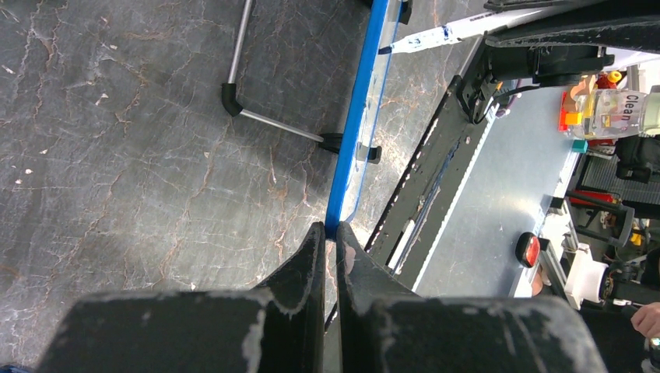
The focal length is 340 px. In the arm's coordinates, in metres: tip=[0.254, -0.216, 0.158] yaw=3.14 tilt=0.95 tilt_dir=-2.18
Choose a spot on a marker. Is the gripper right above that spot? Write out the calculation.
Marker: at (491, 21)
Spot straight below the gripper: (212, 190)
Offset right in the picture ≈ 0.072 m
Offset up in the picture ≈ 0.094 m
Picture right, in the arm's axes = (cos(yaw), sin(yaw)) = (cos(3.14), sin(3.14)) = (-1.000, 0.002)
Picture up, in the arm's axes = (-sin(yaw), cos(yaw)) = (-0.002, -1.000)
Move = offset right × picture right + offset up × picture up = 0.072 × (-1.000, 0.002) + 0.094 × (-0.002, -1.000) = (-0.072, -0.094) m
New position = tip + move = (0.254, -0.216) + (-0.072, -0.094) = (0.182, -0.310) m
Length of the move = √((-0.072)² + (-0.094)²) = 0.118 m
Lined up (within 0.02 m)? 0.118 ≥ 0.02, so no
